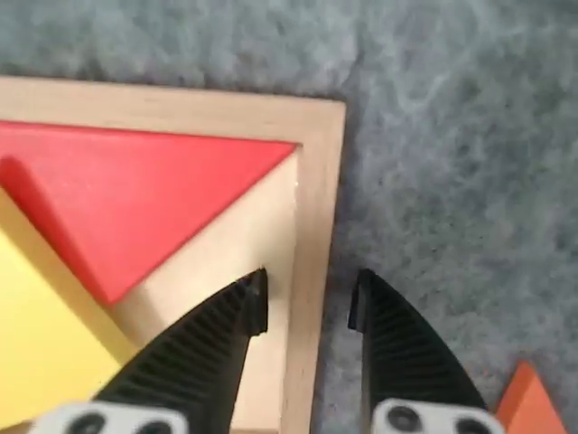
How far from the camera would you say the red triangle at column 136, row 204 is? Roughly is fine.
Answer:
11 cm
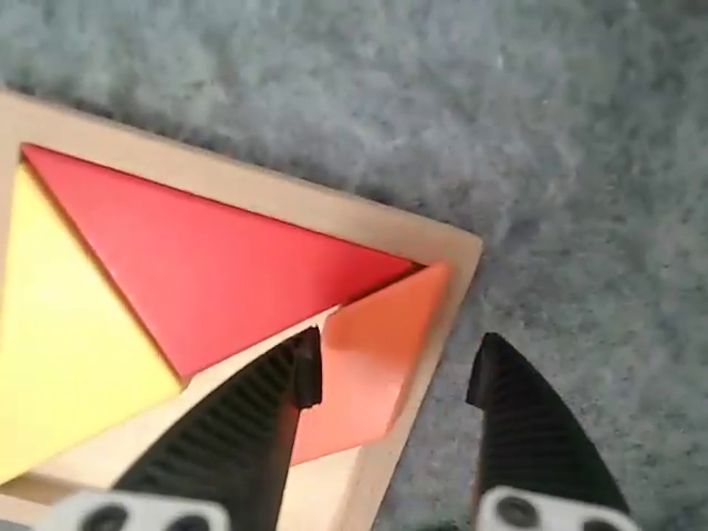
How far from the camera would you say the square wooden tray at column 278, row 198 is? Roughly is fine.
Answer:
12 cm
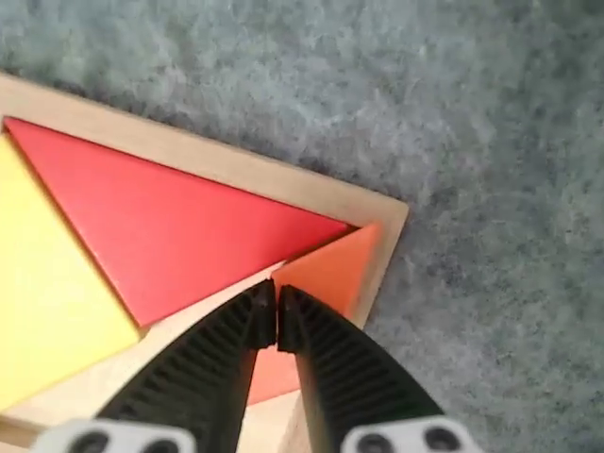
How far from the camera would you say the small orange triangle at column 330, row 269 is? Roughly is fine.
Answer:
12 cm
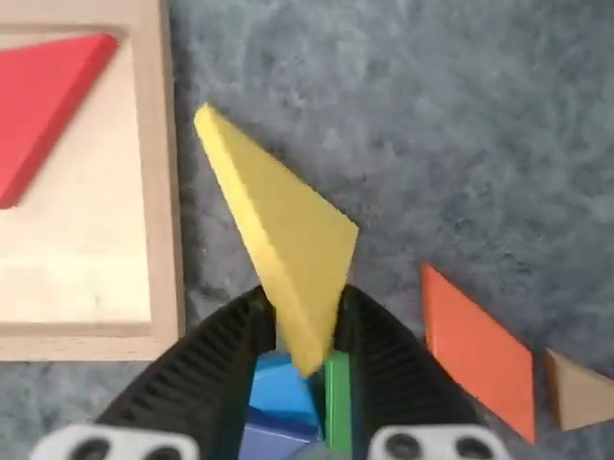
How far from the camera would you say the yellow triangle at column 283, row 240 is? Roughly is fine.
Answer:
12 cm
